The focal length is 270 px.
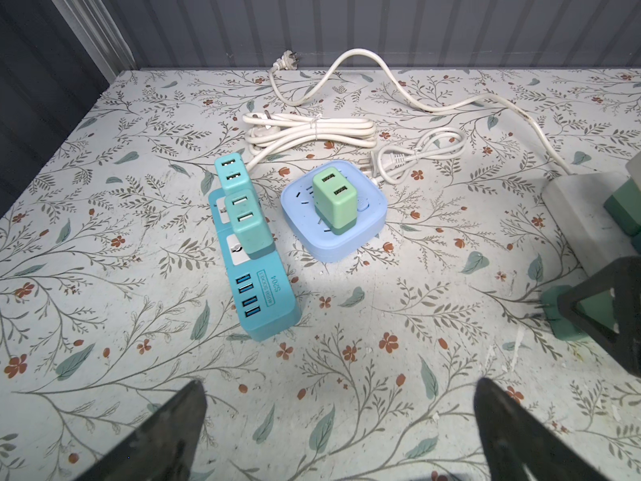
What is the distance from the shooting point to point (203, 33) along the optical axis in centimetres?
50.1

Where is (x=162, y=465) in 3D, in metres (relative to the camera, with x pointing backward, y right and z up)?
(-0.078, -0.044, -0.058)

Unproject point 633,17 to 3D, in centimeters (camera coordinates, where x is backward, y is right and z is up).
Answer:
(-40.1, 50.8, 33.8)

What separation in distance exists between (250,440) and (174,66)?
622mm

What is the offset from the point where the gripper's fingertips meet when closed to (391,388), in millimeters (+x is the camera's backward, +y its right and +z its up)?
(-127, 54, -64)

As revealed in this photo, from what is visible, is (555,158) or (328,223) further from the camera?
(555,158)

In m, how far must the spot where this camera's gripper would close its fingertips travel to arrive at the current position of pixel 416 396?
0.158

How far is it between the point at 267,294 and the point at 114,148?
341mm

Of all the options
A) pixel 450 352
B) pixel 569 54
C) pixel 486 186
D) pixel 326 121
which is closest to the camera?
pixel 450 352

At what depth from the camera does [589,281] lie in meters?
0.183

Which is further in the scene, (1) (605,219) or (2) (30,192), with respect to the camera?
(2) (30,192)

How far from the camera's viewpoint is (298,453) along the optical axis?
0.675 ft

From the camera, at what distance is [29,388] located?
0.818 ft

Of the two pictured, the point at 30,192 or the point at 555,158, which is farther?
the point at 30,192

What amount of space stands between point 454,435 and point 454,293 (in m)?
0.111

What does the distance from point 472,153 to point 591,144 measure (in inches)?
6.42

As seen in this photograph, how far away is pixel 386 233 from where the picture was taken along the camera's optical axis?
11.72 inches

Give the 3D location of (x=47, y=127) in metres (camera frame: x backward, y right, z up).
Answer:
(-0.440, -0.412, 0.161)

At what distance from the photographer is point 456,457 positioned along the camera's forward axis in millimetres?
193

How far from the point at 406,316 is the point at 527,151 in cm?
28.1

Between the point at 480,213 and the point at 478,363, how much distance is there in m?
0.157

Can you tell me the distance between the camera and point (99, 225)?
335 millimetres

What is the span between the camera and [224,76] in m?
0.487

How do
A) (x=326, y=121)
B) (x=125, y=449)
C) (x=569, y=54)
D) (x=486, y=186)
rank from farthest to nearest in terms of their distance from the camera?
(x=569, y=54)
(x=326, y=121)
(x=486, y=186)
(x=125, y=449)

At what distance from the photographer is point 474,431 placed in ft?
0.656

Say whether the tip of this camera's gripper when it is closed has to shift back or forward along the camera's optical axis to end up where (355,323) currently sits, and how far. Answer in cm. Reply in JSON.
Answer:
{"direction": "forward", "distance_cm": 15.7}

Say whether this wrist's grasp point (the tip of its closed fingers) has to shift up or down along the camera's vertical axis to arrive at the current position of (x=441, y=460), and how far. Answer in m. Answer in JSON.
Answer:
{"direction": "down", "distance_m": 0.101}
